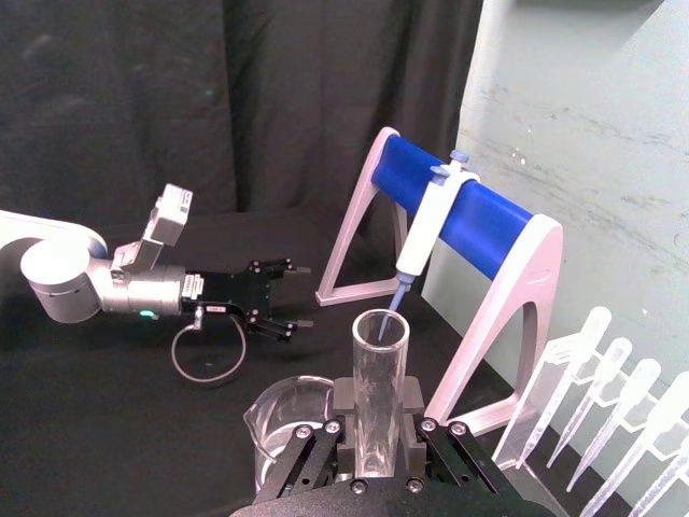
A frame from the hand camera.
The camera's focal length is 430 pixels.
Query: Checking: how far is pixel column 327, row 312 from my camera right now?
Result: 65.3 centimeters
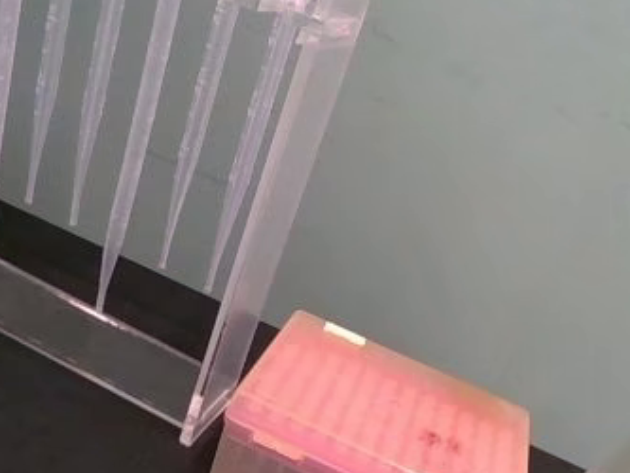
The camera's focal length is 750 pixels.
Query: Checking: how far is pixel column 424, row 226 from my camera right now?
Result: 70.2 centimeters
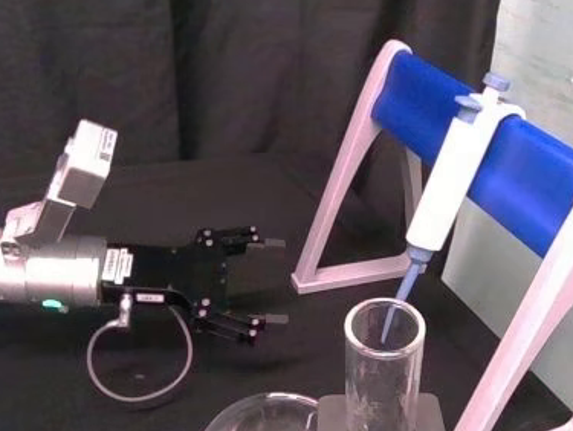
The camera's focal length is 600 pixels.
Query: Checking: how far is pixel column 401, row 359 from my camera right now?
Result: 12.6 centimeters
